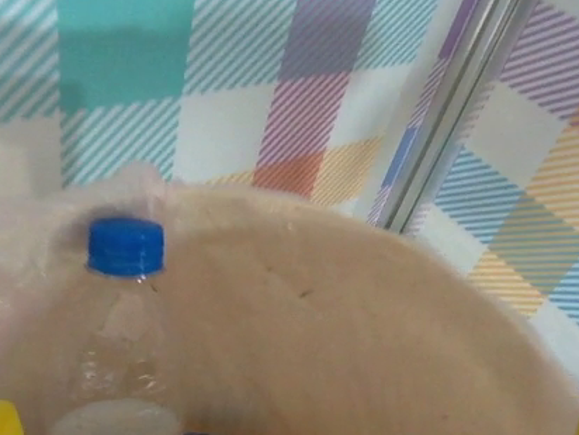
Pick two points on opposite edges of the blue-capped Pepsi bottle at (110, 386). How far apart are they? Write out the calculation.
True size: about 4.8 cm
Opposite edges: (49, 388), (166, 386)
Size in the image = sqrt((166 - 49)^2 + (388 - 386)^2) = 117 px
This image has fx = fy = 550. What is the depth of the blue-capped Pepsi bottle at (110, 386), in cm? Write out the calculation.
Depth = focal length * true size / size in the image = 550 * 4.8 / 117 = 22.6 cm
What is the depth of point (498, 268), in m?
0.654
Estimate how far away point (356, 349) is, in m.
0.294
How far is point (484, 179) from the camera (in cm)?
63.7
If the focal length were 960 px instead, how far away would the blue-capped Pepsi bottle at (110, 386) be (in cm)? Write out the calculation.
Depth = focal length * true size / size in the image = 960 * 4.8 / 117 = 39.4 cm
